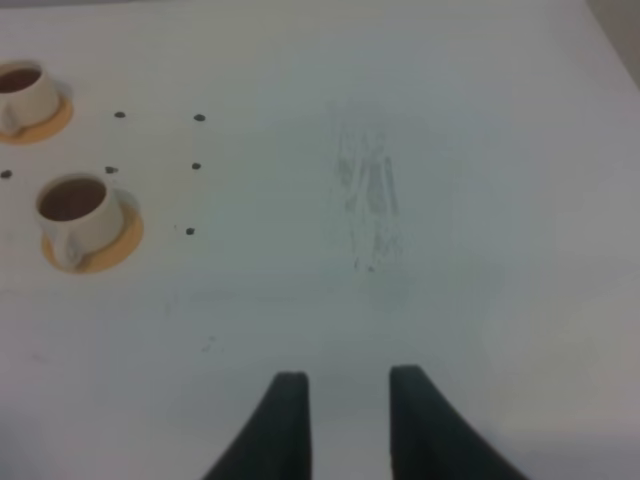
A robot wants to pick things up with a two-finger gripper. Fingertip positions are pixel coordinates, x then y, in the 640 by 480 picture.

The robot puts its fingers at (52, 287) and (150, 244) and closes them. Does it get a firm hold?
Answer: No

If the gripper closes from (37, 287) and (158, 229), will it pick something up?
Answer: No

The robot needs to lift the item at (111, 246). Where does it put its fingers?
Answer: [[32, 246], [136, 203]]

